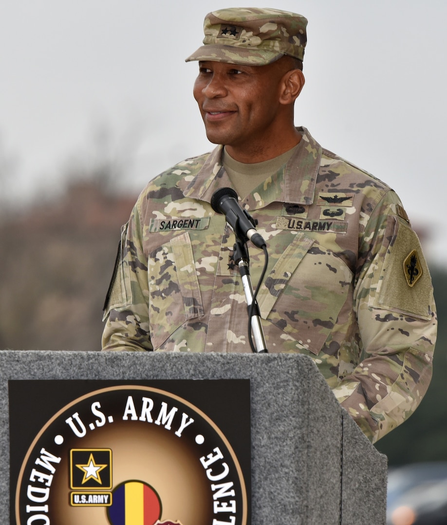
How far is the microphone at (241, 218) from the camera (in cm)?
795.0
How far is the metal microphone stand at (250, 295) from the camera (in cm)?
787.5
